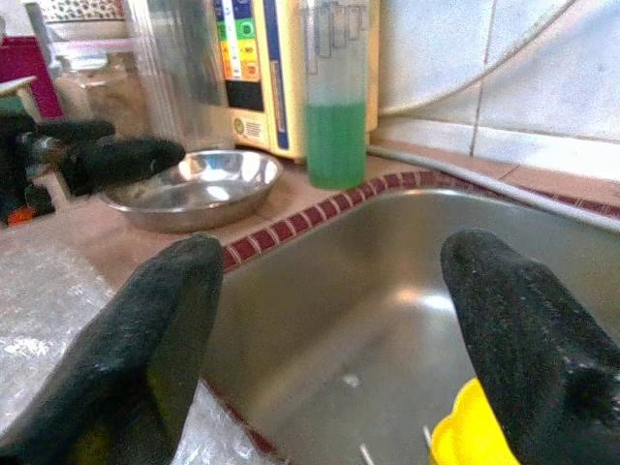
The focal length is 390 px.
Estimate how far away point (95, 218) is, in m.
0.362
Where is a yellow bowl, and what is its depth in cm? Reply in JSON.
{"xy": [463, 440], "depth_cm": 26.6}
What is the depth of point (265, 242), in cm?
31.4
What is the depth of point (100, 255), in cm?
29.6
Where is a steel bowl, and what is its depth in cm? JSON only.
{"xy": [216, 188], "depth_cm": 40.6}
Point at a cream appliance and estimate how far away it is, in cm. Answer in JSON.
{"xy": [259, 31], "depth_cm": 38.2}
